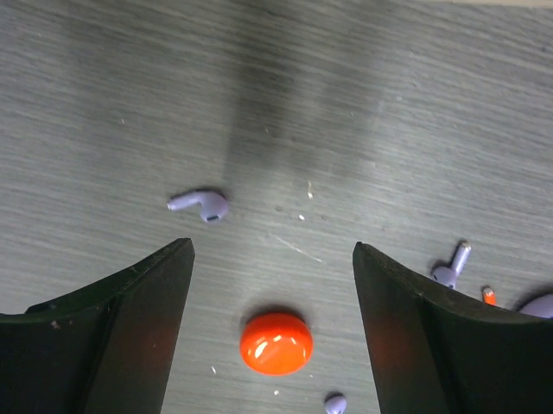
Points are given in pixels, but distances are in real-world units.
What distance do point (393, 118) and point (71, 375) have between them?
0.517 feet

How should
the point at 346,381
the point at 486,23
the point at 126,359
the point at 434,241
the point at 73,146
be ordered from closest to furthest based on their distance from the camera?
the point at 126,359 < the point at 486,23 < the point at 73,146 < the point at 434,241 < the point at 346,381

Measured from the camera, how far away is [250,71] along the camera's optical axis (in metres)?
0.152

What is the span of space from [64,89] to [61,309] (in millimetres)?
125

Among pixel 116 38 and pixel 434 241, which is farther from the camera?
pixel 434 241

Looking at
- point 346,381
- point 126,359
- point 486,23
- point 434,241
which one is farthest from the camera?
point 346,381

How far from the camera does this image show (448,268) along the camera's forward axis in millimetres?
206

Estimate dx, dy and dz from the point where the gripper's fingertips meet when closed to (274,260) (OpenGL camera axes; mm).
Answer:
(1, -15, -56)

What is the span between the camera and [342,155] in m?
0.173

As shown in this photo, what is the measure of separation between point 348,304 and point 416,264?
0.167 ft

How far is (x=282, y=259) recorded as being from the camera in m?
0.205

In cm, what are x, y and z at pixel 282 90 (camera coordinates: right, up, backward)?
(0.3, 5.5, -15.6)

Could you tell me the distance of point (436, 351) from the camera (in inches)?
2.88

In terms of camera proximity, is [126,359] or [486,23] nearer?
[126,359]

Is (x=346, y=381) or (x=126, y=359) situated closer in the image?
(x=126, y=359)

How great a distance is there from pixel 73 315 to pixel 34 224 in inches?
6.29

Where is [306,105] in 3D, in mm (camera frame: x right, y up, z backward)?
(14, 49, -160)

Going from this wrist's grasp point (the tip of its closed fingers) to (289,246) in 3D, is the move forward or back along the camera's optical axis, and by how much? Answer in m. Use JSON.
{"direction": "forward", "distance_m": 0.051}

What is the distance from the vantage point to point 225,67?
0.151 m

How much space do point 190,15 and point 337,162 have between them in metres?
0.095

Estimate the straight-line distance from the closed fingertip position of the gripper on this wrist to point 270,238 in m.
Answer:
0.048

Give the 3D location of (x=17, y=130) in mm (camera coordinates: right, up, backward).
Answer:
(-127, 38, -164)

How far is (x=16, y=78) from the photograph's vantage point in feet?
0.498

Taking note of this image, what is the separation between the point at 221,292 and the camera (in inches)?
8.58

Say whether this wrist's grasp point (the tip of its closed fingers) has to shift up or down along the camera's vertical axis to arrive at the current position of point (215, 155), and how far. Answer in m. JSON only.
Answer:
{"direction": "up", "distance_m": 0.044}

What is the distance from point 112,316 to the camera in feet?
0.252

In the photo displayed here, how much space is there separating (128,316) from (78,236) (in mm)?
135
